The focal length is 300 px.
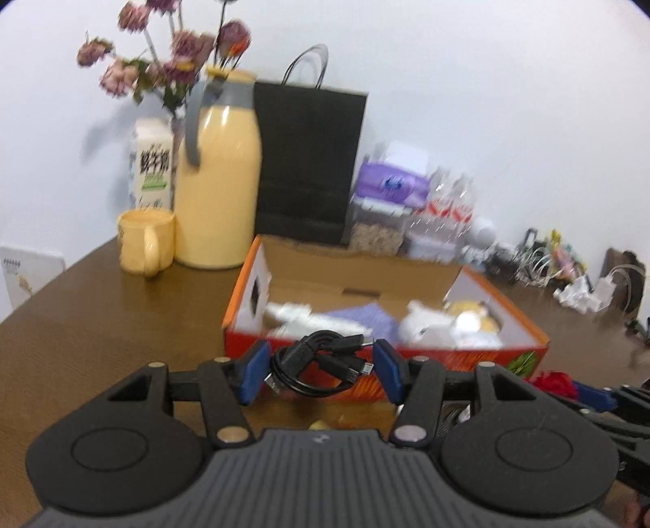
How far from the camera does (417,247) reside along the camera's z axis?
60.6 cm

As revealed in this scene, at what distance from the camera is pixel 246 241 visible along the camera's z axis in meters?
0.493

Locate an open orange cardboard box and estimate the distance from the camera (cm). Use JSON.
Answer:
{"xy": [455, 351], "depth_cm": 23.6}

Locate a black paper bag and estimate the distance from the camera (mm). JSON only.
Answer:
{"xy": [309, 163], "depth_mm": 550}

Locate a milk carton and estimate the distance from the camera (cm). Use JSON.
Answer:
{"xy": [152, 167], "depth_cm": 46.9}

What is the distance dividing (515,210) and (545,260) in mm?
164

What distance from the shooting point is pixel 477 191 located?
2.279 feet

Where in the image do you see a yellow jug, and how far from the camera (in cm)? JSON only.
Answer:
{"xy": [219, 179], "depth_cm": 41.3}

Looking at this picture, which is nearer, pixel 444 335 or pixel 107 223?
pixel 444 335

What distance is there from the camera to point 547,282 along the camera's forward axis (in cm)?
68.7

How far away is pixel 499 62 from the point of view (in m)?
0.553

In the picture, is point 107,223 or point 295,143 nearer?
point 295,143

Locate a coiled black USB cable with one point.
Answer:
(317, 362)

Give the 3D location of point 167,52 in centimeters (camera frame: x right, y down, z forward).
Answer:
(-37.2, -52.5, 51.3)

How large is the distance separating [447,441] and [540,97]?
957 mm

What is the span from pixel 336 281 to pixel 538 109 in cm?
76.8

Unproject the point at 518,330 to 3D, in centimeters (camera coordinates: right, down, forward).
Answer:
(23.9, 7.2, 31.1)

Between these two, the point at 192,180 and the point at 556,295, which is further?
the point at 556,295

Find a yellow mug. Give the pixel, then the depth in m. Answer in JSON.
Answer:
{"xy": [144, 244], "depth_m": 0.360}

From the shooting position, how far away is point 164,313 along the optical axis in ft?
1.077

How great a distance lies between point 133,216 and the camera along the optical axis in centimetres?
42.6

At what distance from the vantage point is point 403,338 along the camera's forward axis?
12.85 inches

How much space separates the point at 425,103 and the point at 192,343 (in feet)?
2.226
